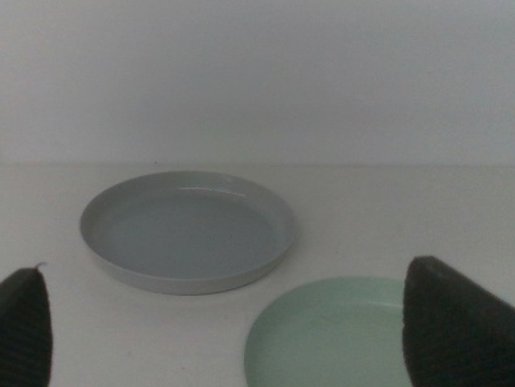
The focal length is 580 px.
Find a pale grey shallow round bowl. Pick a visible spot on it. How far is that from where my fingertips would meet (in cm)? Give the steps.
Where the fingertips would meet: pixel (227, 307), depth ≈ 11.9 cm
Pale grey shallow round bowl: pixel (186, 232), depth ≈ 52.5 cm
Forward = object depth - fingertip depth = 52.5 - 11.9 = 40.6 cm
Right of the fingertips ≈ -2.3 cm
Down from the fingertips ≈ 3.8 cm
Distance = sqrt(forward^2 + right^2 + down^2) = sqrt(40.6^2 + (-2.3)^2 + 3.8^2) = 40.8 cm
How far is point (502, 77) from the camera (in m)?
0.644
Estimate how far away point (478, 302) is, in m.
0.095
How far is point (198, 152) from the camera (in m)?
0.662
